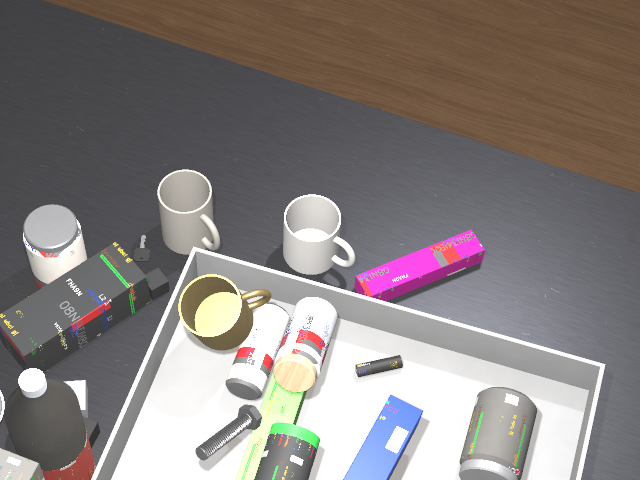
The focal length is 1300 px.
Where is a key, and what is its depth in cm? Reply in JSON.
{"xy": [142, 252], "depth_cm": 193.2}
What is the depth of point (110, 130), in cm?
205.9
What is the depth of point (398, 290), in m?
1.895
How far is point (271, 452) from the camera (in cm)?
165.8
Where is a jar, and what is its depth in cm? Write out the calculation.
Position in the image: (305, 344)
Endpoints: (283, 337), (326, 351)
Size in pixels = sqrt((326 - 283)^2 + (351 - 337)^2) = 45 px
Actual size ≈ 6.1 cm
Distance = focal length * actual size / size in pixels = 1300 * 6.1 / 45 = 176.2 cm
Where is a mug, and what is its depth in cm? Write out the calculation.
Position in the image: (313, 225)
Endpoints: (305, 195), (322, 271)
Size in pixels = sqrt((322 - 305)^2 + (271 - 195)^2) = 78 px
Actual size ≈ 11.6 cm
Distance = focal length * actual size / size in pixels = 1300 * 11.6 / 78 = 193.3 cm
